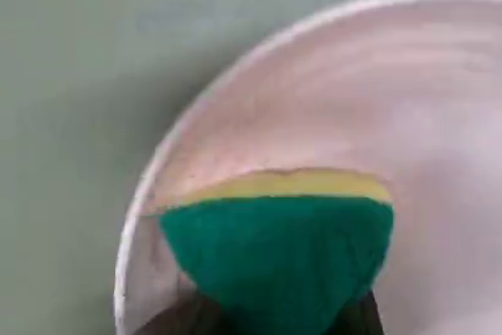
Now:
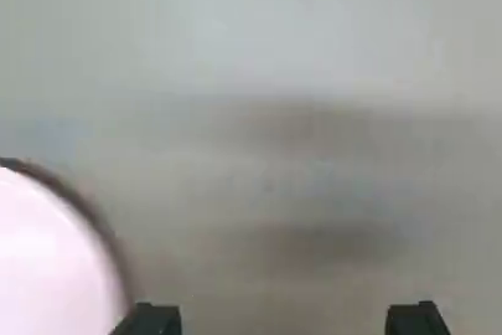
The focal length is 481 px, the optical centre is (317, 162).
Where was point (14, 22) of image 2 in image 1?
out of view
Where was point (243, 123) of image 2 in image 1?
out of view
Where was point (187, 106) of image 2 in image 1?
out of view
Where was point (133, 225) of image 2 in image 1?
out of view
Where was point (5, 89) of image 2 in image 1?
out of view
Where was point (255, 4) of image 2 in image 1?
out of view
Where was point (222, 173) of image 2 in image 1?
out of view
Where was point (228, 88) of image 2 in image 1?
out of view
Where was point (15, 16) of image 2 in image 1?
out of view
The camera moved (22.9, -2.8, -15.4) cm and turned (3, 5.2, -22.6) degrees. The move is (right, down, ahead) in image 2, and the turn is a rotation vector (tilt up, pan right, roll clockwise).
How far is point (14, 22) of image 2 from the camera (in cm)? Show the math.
Match in image 1: out of view, so can't triangulate
Estimated depth ≈ 29.5 cm
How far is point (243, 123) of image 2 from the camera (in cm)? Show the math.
Match in image 1: out of view, so can't triangulate
Estimated depth ≈ 30.8 cm
